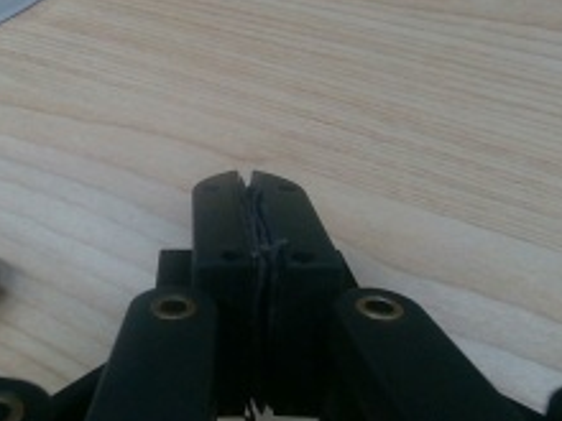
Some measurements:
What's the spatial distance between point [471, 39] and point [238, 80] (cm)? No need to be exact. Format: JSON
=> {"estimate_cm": 8}
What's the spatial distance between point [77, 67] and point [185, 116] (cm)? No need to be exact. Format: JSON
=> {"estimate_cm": 4}
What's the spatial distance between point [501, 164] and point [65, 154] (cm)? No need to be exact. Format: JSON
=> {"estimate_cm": 12}
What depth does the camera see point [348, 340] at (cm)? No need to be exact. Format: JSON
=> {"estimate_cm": 6}
